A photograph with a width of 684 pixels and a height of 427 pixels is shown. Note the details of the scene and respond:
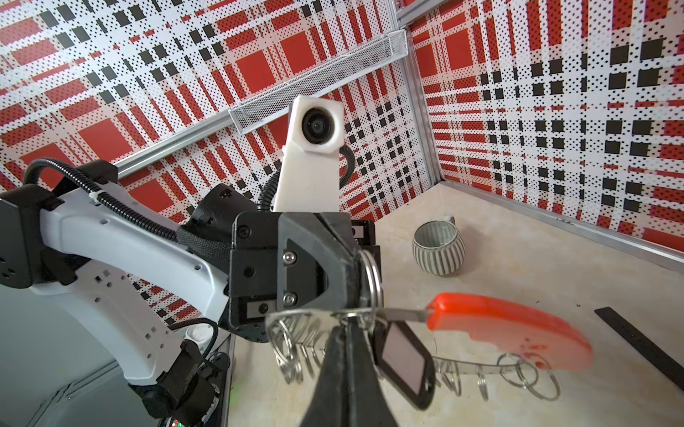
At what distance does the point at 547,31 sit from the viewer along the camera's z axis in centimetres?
39.3

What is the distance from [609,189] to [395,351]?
58.0 centimetres

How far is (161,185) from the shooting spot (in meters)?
0.59

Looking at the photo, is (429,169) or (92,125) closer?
(92,125)

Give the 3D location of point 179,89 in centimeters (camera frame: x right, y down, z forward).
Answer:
(-38.3, -25.6, 54.5)

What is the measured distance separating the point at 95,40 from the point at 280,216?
0.66 meters

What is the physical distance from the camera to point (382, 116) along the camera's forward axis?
2.394 feet

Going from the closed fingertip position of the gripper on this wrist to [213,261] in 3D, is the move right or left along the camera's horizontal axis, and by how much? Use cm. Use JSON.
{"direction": "left", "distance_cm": 12.0}

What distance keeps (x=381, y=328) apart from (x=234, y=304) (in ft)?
0.34

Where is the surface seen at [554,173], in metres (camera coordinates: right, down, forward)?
(0.439, -0.070, 0.504)

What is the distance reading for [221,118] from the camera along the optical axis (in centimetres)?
57.2

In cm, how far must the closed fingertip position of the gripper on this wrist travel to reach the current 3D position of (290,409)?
40.6

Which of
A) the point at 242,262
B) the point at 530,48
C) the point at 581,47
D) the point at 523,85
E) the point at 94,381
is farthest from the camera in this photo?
the point at 94,381

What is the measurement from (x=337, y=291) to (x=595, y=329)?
1.407ft

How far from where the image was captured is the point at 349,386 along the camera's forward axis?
0.212 feet

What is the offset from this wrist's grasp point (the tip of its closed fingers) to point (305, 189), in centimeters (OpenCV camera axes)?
(-2.7, -6.3, 7.5)

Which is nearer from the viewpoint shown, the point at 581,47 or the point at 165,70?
the point at 581,47

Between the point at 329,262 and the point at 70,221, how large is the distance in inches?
11.71

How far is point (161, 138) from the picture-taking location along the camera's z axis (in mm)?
561

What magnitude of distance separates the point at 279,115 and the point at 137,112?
1.015 ft

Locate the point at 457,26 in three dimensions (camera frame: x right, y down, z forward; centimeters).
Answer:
(24.4, -37.4, 52.2)

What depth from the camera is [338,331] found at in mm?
86

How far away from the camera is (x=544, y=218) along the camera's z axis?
506 millimetres

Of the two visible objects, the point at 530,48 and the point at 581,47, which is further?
the point at 530,48

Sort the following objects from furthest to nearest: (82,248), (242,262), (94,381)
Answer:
(94,381) > (82,248) > (242,262)

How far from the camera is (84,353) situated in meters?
0.66

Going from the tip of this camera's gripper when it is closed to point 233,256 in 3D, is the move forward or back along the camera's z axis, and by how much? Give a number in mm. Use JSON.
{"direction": "forward", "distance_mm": 50}
